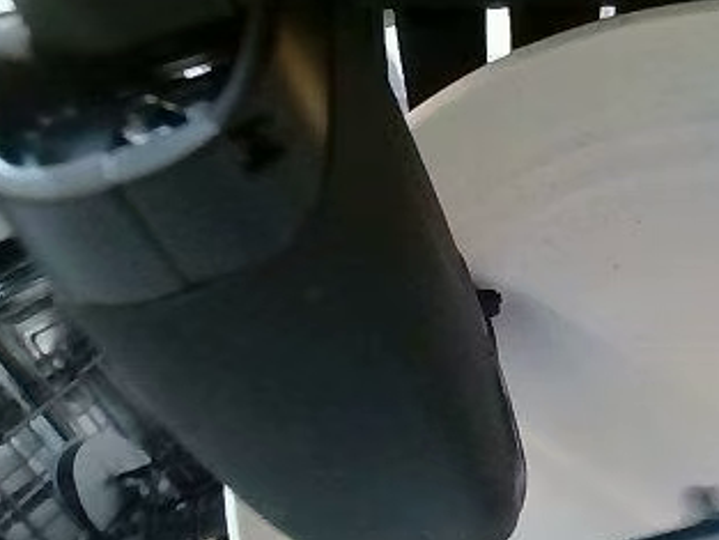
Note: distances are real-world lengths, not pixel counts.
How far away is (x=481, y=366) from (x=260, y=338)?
0.025 metres

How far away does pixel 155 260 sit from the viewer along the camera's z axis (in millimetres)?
56

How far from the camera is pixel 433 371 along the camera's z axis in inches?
2.64

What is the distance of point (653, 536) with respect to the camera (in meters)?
0.075

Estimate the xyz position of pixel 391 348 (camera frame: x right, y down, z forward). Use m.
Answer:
(0.003, 0.007, 0.064)

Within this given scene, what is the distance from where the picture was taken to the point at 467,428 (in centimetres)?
7.2

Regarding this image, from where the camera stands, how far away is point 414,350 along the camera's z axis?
0.065 metres

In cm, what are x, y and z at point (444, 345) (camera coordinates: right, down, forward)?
(0.8, 0.7, 6.7)

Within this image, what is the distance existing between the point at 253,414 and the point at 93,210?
23 millimetres

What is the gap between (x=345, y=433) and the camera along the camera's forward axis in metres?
0.067

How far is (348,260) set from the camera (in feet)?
0.192

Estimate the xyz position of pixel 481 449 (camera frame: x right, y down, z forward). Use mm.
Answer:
(13, 20, 74)

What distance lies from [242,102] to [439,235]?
0.024 metres

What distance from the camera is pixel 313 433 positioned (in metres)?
0.067

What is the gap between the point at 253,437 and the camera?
0.222 ft

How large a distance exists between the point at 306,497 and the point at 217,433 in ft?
0.039

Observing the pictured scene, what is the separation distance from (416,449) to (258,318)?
0.023 metres
